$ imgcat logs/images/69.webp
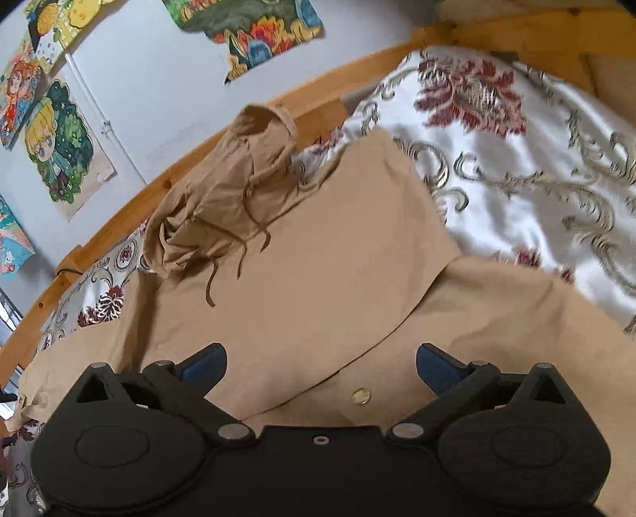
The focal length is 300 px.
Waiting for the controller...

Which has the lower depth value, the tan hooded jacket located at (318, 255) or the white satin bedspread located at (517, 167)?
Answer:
the white satin bedspread
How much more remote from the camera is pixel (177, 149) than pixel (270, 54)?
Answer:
about 3.6 inches
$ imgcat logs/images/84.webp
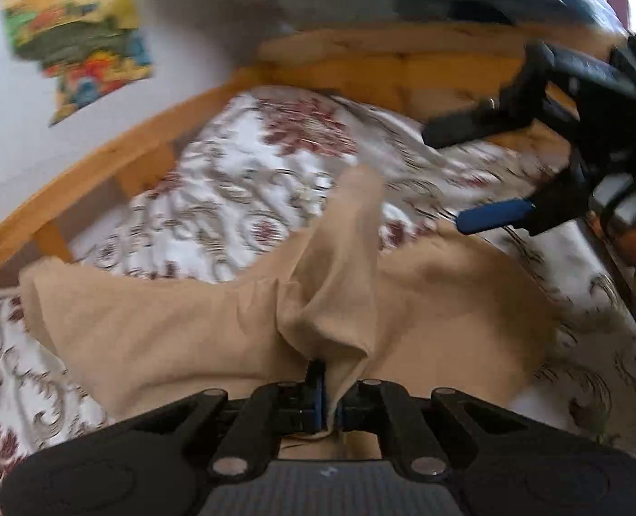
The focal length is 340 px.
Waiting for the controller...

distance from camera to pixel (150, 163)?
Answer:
about 21.9 inches
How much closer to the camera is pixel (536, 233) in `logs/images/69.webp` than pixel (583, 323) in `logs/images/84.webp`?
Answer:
2.1 inches
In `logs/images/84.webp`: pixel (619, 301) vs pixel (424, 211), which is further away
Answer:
pixel (424, 211)
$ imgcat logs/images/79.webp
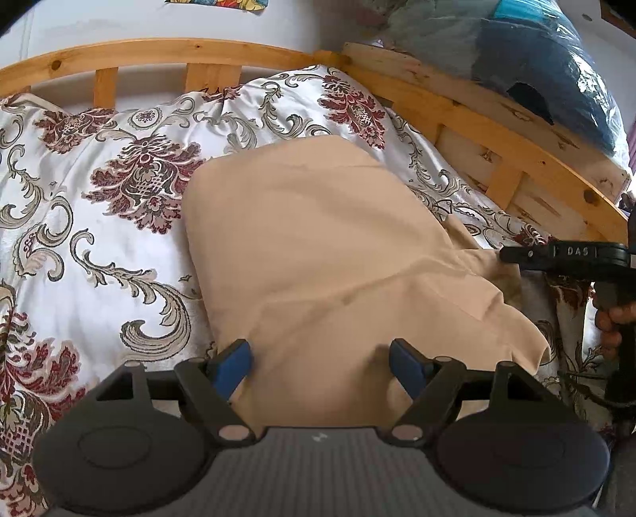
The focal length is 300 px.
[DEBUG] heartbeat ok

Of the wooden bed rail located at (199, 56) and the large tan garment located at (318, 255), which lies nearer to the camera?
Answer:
the large tan garment
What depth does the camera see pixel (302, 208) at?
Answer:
about 8.2 inches
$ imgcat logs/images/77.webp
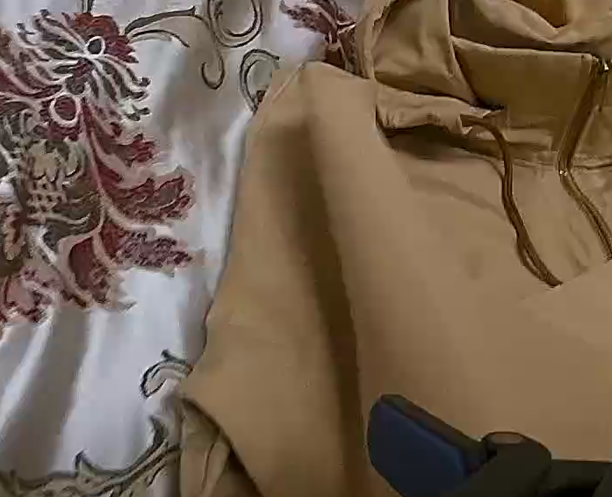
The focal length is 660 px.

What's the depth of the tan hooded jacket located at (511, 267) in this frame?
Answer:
about 13.3 inches
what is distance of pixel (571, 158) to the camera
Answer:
about 15.8 inches
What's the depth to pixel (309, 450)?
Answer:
about 8.9 inches
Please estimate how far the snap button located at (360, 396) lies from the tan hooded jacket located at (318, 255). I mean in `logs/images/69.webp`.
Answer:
about 7.1 inches
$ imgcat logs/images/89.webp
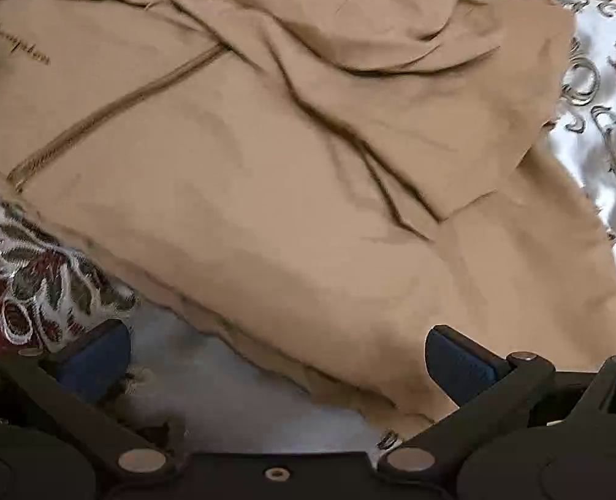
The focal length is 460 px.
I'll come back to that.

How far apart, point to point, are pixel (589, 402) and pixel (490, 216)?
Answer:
about 8.3 inches
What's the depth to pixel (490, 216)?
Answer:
about 10.4 inches
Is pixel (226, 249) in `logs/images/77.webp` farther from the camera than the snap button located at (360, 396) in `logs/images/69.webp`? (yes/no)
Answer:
yes
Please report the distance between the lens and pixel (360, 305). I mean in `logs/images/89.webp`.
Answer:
about 7.8 inches
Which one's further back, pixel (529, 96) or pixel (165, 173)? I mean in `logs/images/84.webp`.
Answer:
pixel (165, 173)
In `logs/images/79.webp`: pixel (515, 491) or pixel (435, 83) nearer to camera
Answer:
pixel (515, 491)
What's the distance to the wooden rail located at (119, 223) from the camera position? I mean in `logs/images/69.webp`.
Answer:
about 22.9 inches
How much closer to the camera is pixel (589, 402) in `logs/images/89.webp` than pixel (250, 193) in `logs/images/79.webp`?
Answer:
5.8 inches
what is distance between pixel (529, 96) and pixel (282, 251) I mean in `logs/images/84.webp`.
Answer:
about 12.3 inches
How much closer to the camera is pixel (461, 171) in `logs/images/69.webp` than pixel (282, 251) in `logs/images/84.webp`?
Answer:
5.4 inches
